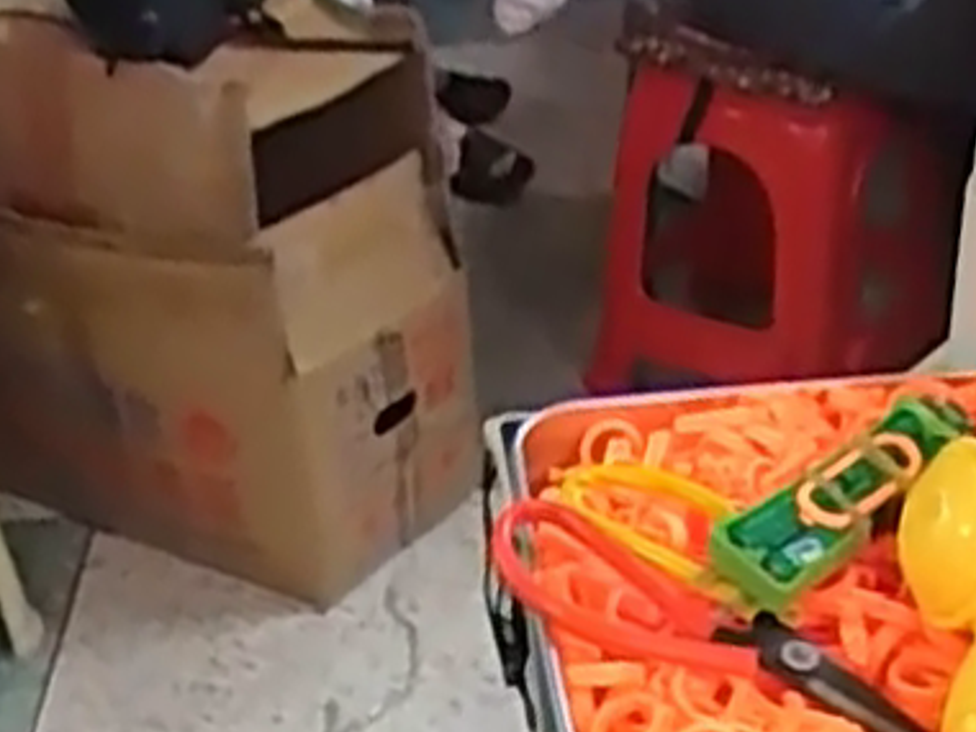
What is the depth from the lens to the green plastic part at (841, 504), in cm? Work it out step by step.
Opposite edges: (726, 592), (958, 404)
True span across the line of sight ≈ 10.1 cm
Span in the image = √((958 − 726)² + (592 − 404)²) = 299 px
Focal length ≈ 1680 px
Depth = focal length × true span ÷ span in the image = 1680 × 10.1 ÷ 299 = 56.7 cm
